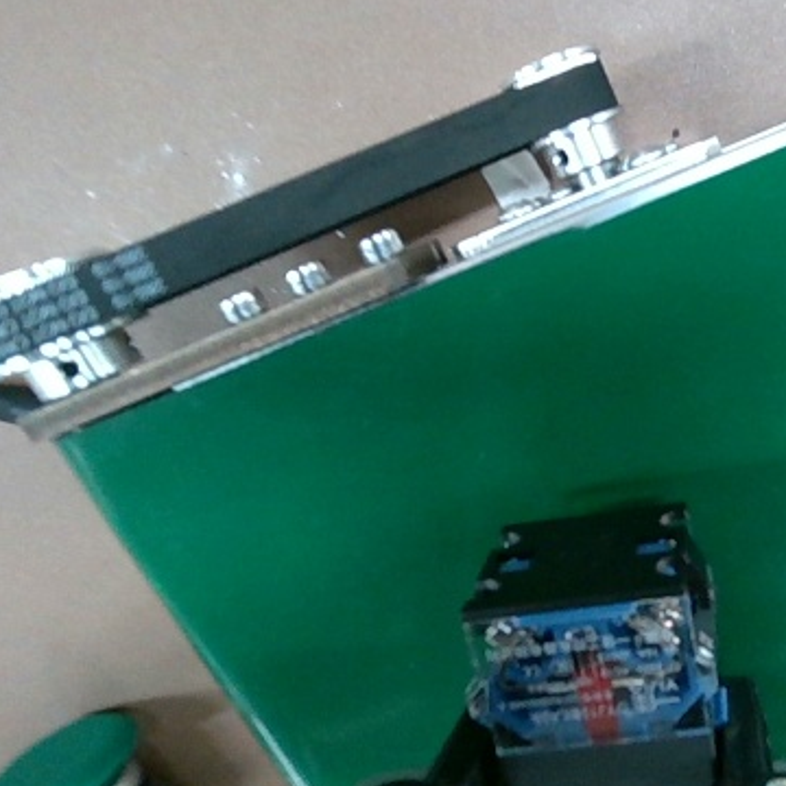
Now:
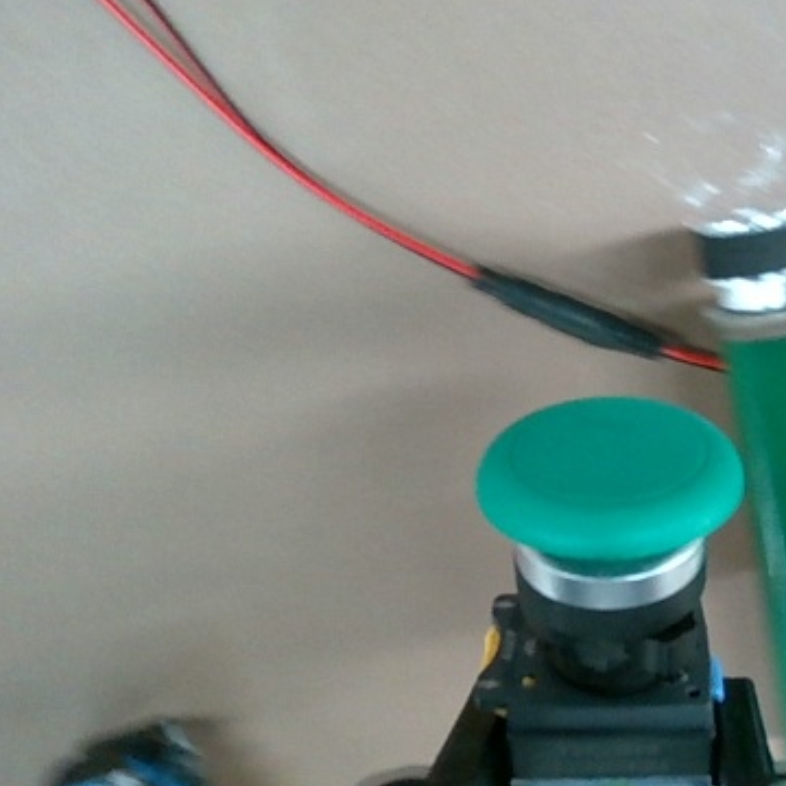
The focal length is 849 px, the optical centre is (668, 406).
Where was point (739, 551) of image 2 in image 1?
hidden
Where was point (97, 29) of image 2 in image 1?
out of view
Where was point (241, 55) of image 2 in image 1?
out of view
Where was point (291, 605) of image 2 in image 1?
out of view
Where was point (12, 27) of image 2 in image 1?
out of view
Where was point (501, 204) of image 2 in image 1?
out of view
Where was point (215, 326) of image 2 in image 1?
out of view
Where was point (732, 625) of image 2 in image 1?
hidden
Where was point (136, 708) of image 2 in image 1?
out of view
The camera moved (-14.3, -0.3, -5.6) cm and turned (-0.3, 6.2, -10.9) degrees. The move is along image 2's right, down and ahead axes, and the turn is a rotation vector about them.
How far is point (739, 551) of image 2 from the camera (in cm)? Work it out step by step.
Same point in image 1: hidden, so can't triangulate
Estimated depth ≈ 28.7 cm
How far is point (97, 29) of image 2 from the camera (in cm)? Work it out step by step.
Same point in image 1: out of view, so can't triangulate
Estimated depth ≈ 22.3 cm
